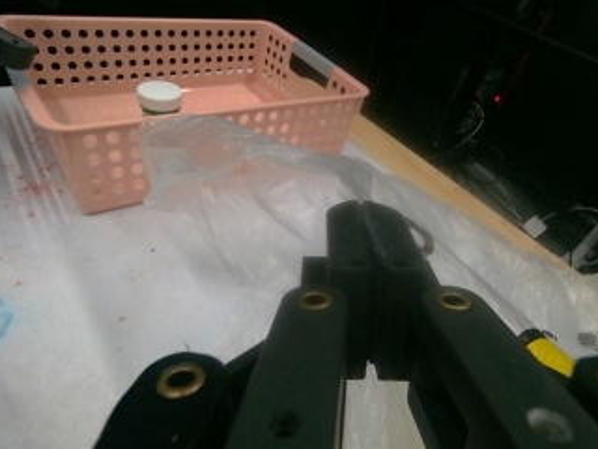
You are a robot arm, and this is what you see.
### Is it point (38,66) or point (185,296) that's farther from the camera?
point (38,66)

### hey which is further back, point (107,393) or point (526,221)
point (526,221)

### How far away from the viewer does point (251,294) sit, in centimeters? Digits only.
30.1

